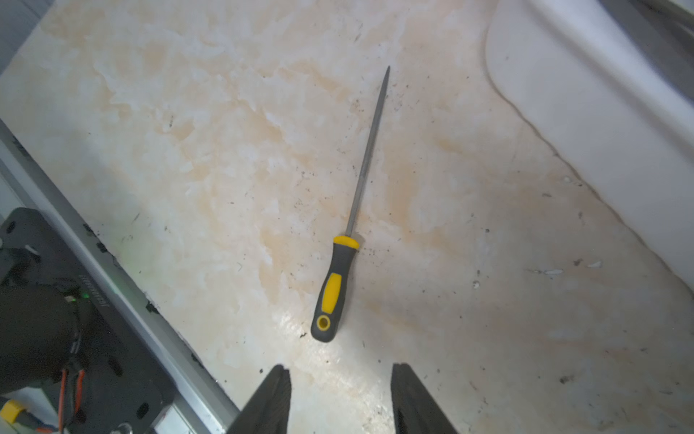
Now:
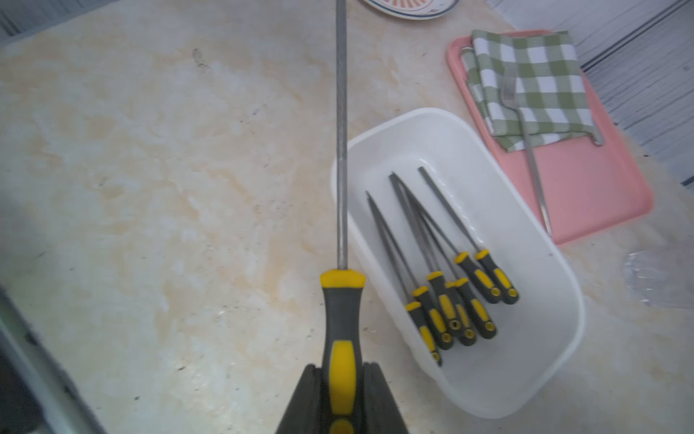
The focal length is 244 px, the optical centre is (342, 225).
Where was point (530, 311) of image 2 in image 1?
out of view
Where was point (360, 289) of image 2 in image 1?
moved
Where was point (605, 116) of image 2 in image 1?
out of view
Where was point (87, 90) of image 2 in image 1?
[132, 18]
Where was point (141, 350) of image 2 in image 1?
[253, 314]
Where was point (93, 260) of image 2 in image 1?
[183, 215]
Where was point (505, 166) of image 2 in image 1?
out of view
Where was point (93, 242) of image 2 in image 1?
[178, 193]
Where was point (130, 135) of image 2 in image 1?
[185, 56]
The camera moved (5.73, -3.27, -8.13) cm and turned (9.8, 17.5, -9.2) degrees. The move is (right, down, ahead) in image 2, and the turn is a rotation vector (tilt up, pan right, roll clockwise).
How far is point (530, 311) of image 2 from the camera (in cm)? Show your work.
Match in image 1: out of view, so can't triangulate
Estimated depth ≈ 25.8 cm
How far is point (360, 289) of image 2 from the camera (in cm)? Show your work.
Match in image 1: it moved, so can't triangulate
Estimated depth ≈ 9.3 cm
